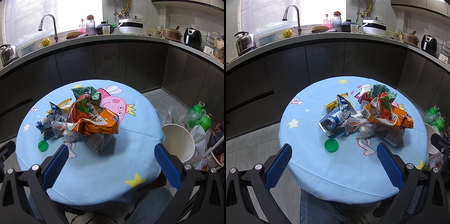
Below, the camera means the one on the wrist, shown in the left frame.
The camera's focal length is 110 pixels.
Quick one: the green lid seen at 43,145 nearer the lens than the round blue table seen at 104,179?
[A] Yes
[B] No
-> [B] No
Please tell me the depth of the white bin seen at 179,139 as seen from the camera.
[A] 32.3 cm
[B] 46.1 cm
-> [B] 46.1 cm
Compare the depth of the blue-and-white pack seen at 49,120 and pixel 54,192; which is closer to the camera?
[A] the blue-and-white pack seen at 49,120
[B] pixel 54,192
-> [B] pixel 54,192
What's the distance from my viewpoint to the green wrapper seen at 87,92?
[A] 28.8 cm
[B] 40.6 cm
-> [A] 28.8 cm
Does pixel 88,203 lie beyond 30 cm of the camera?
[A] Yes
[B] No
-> [B] No
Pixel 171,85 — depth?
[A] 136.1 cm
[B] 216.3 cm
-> [A] 136.1 cm
